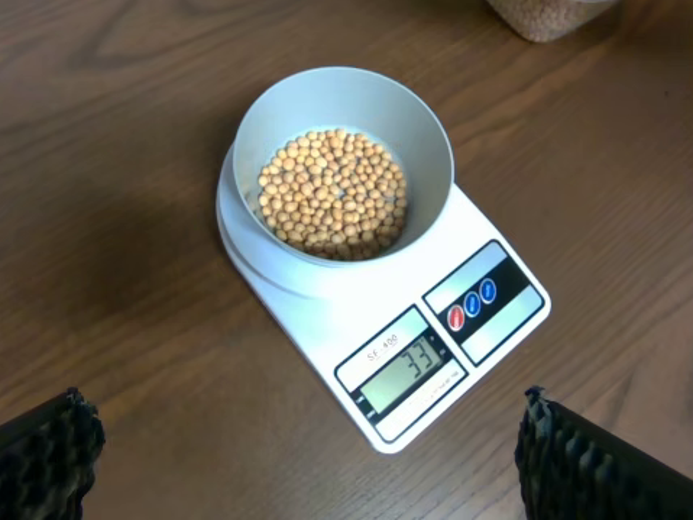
Prompt: right of the claw: the scale at (505, 310)?
Response: yes

Prompt: For the next grasp on the bowl at (281, 122), shift left or shift right? Answer in a sentence.
Response: The lateral correction needed for the bowl at (281, 122) is to the left.

Prompt: How much more must the gripper move forward for its fingers to be level with the bowl at (281, 122)? Answer in a sentence.
Response: The gripper's remaining advance to be level with the bowl at (281, 122) is 22.1 cm.

Prompt: Determine if the end effector, advanced 40 cm along its pointing direction, would still be short of the scale at (505, 310).
Response: no

Prompt: Find the gripper-frame vertical offset from the pointing axis to the bowl at (281, 122). Answer in a sentence.
Response: In the end effector frame, the vertical misalignment between the approach axis and the bowl at (281, 122) is 2.2 cm up.

